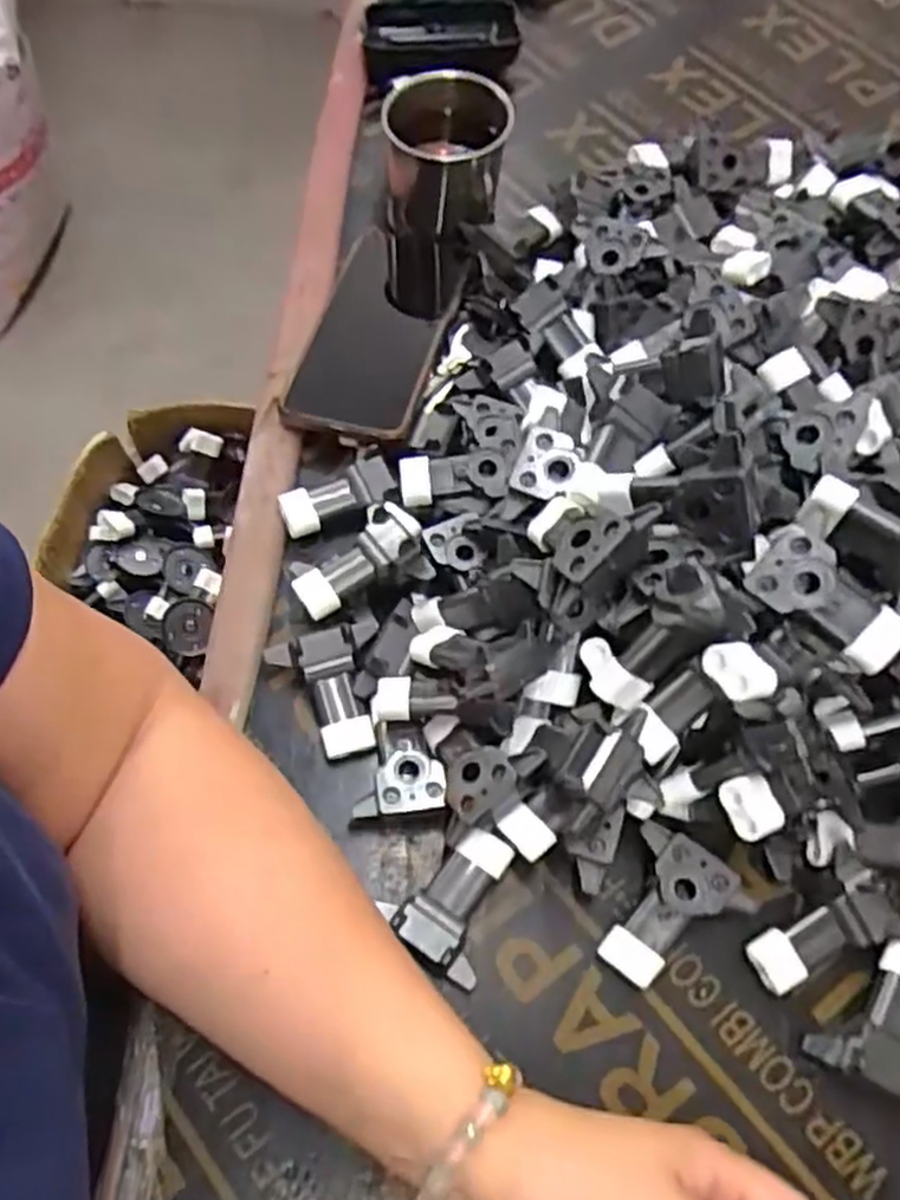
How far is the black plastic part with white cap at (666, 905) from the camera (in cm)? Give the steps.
Edges: (711, 852), (615, 970)
Physical size: about 7.0 cm
Apparent size = sqrt((711 - 615)^2 + (970 - 852)^2) = 152 px
Focal length: about 870 px
Distance from the camera = focal length * physical size / apparent size = 870 * 7.0 / 152 = 40.1 cm
